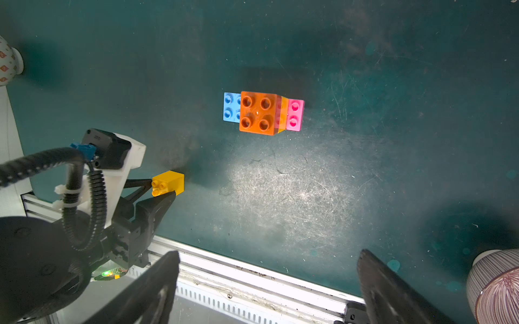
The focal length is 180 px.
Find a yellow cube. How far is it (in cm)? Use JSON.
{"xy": [168, 182], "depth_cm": 29.4}
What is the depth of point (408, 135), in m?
0.226
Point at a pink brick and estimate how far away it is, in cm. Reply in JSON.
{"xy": [296, 105], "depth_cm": 20.0}
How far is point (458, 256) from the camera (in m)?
0.238
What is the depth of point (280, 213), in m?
0.297
